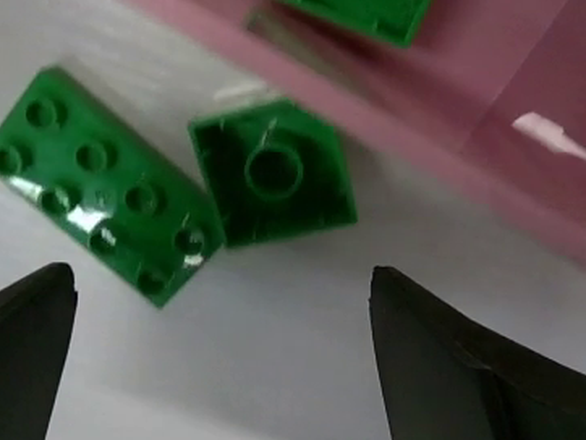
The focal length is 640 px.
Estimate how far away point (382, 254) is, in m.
0.167
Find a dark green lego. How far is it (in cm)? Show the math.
Position in the image: (274, 170)
Edges: (209, 188), (343, 155)
Span in the image = sqrt((343 - 209)^2 + (188 - 155)^2) = 138 px
Real span ≈ 3.1 cm
Depth = focal length * real span / span in the image = 640 * 3.1 / 138 = 14.4 cm
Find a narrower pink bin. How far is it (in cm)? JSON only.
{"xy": [570, 89], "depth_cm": 14.5}
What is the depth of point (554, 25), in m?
0.141
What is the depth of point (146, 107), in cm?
16.3
